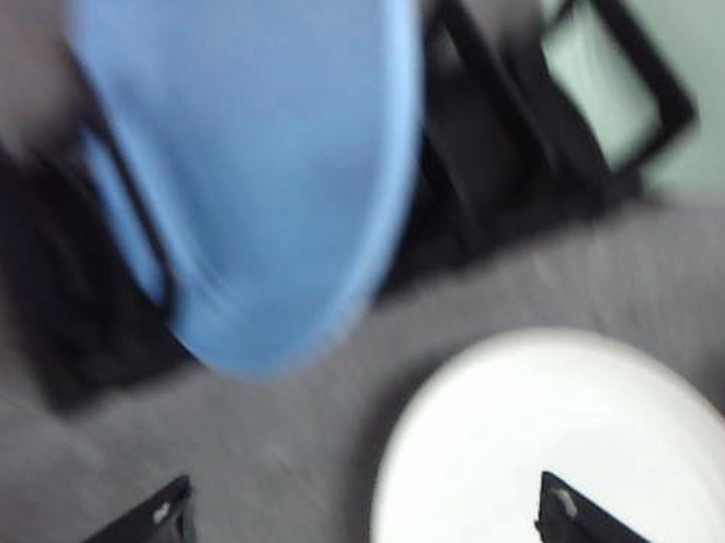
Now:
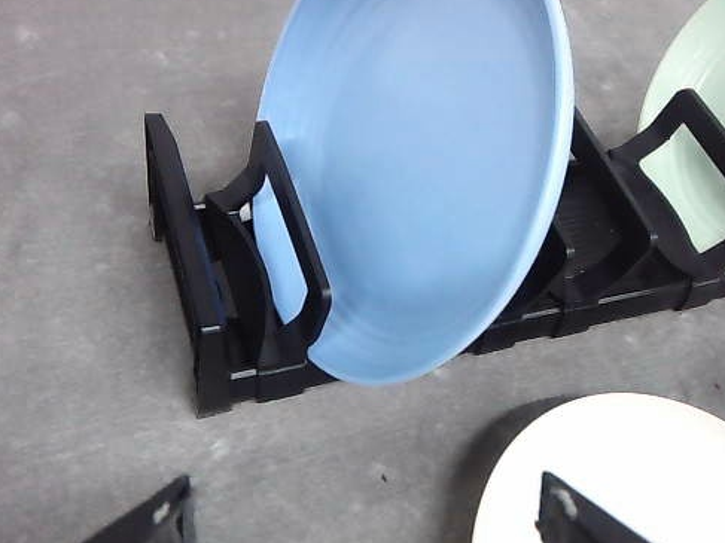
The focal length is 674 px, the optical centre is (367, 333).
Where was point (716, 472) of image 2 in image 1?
[631, 403]
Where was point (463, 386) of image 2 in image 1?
[359, 342]
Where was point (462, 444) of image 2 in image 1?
[363, 407]
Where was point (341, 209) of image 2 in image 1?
[194, 155]
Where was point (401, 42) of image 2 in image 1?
out of view
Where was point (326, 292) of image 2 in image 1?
[173, 274]
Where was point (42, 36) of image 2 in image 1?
out of view
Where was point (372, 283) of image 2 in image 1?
[239, 245]
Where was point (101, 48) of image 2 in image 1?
out of view
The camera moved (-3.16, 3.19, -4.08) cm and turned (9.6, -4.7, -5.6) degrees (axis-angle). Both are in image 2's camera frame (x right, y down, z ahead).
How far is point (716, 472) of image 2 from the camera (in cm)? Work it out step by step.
In image 1: (631, 403)
Lens distortion: small
With the camera's turn undone = (631, 403) rotated by (-9.6, 4.7, 5.6) degrees = (694, 556)
Shift in y = 556 - 472 = 84 px
Pixels from centre = 556 - 333 = 223 px
Depth = (focal length × move down - pixels from centre × move ahead) / shift = (674 × 3.19 - 223 × (-4.08)) / 84 = (2150.06 - (-909.84)) / 84 = 3059.9 / 84 = 36.4 cm
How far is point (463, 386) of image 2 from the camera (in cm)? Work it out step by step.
In image 1: (359, 342)
Lens distortion: small
With the camera's turn undone = (359, 342) rotated by (-9.6, 4.7, 5.6) degrees = (408, 458)
Shift in y = 458 - 386 = 72 px
Pixels from centre = 458 - 333 = 125 px
Depth = (focal length × move down - pixels from centre × move ahead) / shift = (674 × 3.19 - 125 × (-4.08)) / 72 = (2150.06 - (-510)) / 72 = 2660.06 / 72 = 36.9 cm
